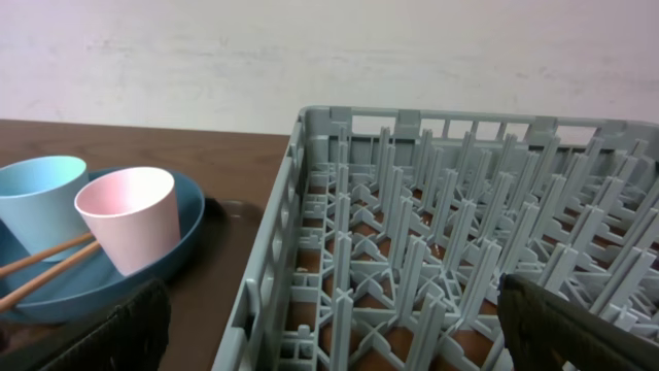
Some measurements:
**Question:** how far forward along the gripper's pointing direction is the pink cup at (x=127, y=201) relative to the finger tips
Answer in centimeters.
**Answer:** That'd be 20.2 centimeters.

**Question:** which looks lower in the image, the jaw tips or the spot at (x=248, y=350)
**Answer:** In the image, the spot at (x=248, y=350) appears lower than the jaw tips.

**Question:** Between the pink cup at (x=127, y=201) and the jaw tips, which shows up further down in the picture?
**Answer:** The jaw tips are further down in the picture.

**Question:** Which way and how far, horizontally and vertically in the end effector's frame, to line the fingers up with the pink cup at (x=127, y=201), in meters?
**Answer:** Move 0.187 meters to the left and 0.072 meters down.

